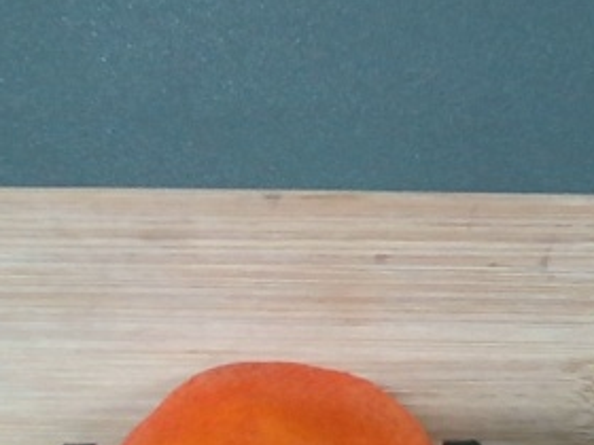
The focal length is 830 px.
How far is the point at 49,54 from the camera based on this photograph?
0.197m

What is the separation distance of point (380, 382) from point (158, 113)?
8.1 centimetres

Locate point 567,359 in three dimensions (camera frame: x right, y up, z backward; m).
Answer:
(0.058, -0.029, -0.175)

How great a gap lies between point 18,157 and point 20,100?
0.014 meters

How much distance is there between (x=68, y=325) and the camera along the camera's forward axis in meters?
0.182

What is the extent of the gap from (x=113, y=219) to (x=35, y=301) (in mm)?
25

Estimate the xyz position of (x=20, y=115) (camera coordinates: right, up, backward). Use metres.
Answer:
(-0.066, 0.026, -0.197)

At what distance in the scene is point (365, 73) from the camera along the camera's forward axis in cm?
19.3

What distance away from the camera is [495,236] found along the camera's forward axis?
0.177 metres

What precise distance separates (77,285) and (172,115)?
0.045 metres

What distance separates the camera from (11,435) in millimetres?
182

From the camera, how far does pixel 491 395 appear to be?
0.176 m

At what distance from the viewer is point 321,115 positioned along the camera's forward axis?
0.634 ft

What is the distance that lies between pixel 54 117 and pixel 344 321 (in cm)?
8.4

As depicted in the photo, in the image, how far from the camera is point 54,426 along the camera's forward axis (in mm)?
182

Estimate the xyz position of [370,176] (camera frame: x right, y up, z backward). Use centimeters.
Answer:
(1.7, 1.1, -19.2)

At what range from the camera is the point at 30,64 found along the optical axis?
0.197 m

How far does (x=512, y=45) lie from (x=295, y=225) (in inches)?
2.65
